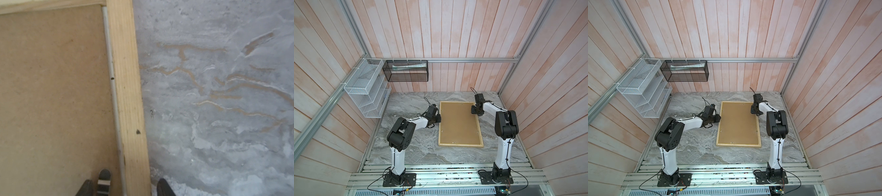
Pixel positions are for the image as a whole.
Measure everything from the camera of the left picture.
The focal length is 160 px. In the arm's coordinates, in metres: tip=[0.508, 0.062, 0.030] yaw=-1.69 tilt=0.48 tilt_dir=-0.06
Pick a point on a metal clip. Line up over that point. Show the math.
Metal clip: at (104, 187)
Going straight down, the gripper lands at: (123, 188)
Offset right in the image ~ -0.012 m
Offset up in the image ~ -0.001 m
Image right, in the arm's axes = (cos(yaw), sin(yaw)) = (cos(-1.69), sin(-1.69)) = (-0.119, -0.993)
Image up, in the arm's axes = (-sin(yaw), cos(yaw)) = (0.993, -0.119)
Move = offset right * image right + offset up * image up = -0.012 * (-0.119, -0.993) + (-0.001) * (0.993, -0.119) = (0.000, 0.012) m
Goal = tip + move = (0.508, 0.062) + (0.000, 0.012) = (0.508, 0.074) m
Length of the move = sqrt(0.000**2 + 0.012**2) = 0.012 m
Lined up before moving (within 0.02 m)? 0.012 < 0.02, so yes
